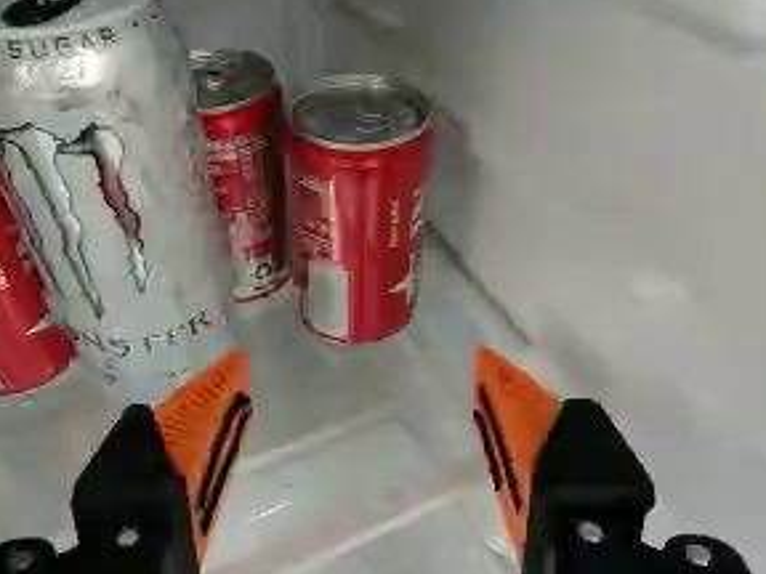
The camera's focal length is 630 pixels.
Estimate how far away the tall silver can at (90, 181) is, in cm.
18.9
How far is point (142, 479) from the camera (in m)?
0.13
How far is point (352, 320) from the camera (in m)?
0.27
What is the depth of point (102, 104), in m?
0.17
